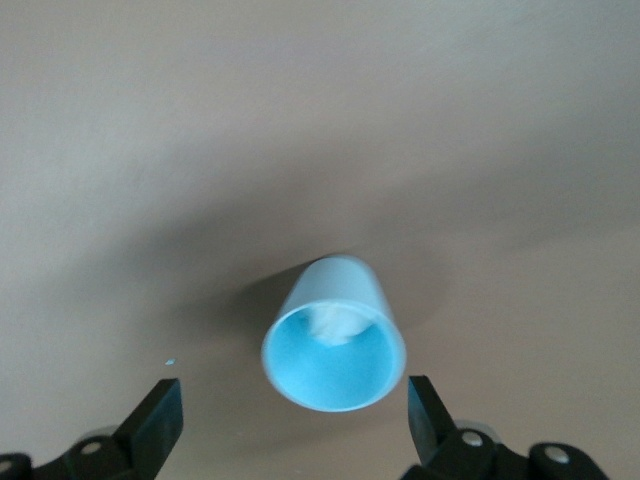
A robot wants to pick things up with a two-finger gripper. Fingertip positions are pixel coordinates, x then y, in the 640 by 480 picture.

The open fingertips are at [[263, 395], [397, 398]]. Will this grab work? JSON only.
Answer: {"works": false, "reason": "slips"}

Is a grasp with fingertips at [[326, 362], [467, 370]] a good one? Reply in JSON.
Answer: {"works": false, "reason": "slips"}

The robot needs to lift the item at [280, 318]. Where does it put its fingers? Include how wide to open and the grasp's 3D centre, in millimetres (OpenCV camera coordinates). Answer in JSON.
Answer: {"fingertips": [[273, 291], [396, 296]], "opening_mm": 90, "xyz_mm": [9, 38, 284]}

